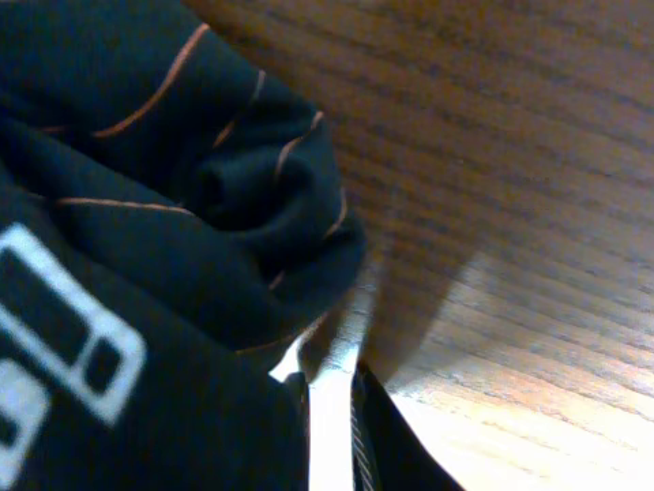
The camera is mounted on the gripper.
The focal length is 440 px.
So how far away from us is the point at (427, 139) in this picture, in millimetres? I'd say 65 millimetres.
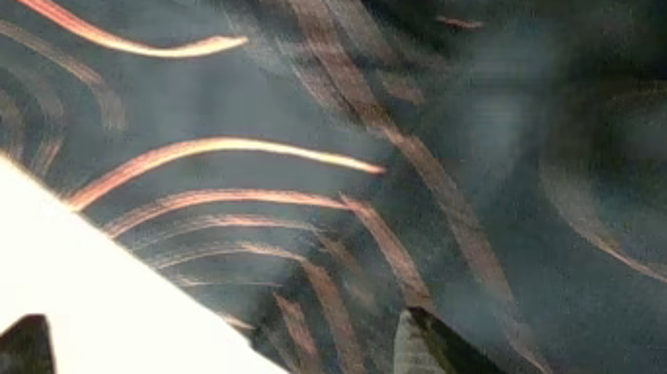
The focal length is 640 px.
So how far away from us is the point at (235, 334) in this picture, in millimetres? I'd say 179 millimetres.
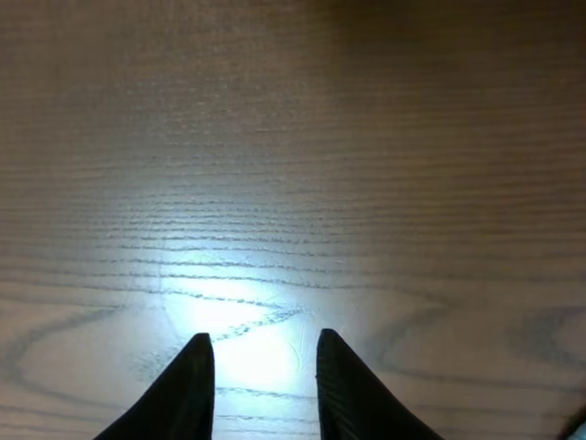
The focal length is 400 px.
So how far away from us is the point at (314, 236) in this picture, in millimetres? I'd say 224 millimetres.
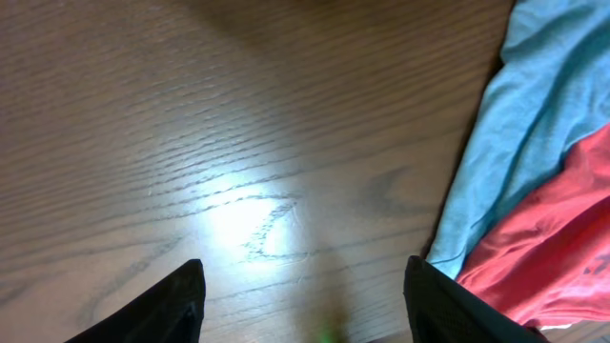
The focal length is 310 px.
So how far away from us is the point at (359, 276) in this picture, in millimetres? I'd say 250 millimetres.
